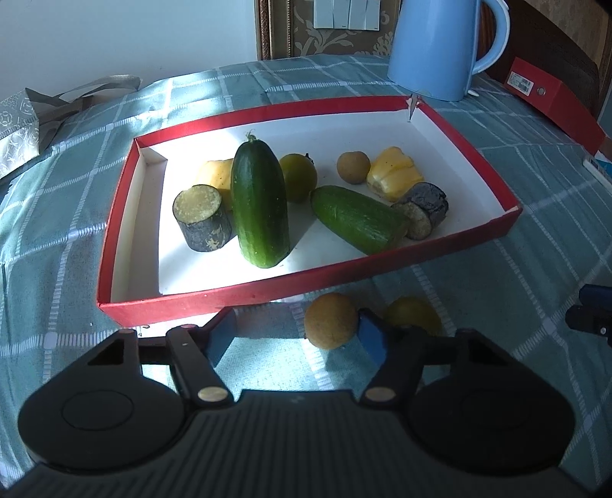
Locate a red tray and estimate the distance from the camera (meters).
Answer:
[245, 295], 0.152 meters

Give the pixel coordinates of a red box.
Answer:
(555, 104)

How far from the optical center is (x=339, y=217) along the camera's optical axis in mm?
182

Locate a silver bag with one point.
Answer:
(19, 130)

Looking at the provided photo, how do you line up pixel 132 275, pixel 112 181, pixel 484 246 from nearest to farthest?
pixel 132 275, pixel 484 246, pixel 112 181

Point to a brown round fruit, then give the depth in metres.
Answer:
(329, 322), 0.141 metres

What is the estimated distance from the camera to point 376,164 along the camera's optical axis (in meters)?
0.218

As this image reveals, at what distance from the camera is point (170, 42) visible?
0.455m

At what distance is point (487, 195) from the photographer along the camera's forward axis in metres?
0.217

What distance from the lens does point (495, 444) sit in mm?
36

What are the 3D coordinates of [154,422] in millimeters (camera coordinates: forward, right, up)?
(46, -30, -38)

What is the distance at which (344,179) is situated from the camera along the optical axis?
22.9 cm

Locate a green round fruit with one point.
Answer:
(415, 314)

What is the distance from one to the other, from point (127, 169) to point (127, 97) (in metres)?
0.313

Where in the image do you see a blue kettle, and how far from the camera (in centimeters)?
(436, 50), 33.7 centimeters

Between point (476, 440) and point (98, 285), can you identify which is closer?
point (476, 440)

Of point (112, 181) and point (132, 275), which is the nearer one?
point (132, 275)

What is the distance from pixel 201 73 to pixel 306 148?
34.2 centimetres

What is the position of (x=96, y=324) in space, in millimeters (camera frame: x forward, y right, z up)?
(154, -137, -56)

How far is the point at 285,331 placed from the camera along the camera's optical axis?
0.527ft

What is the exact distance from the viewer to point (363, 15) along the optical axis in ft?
1.653

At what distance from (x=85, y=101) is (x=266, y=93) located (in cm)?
41.1

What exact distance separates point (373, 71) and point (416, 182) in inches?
14.22
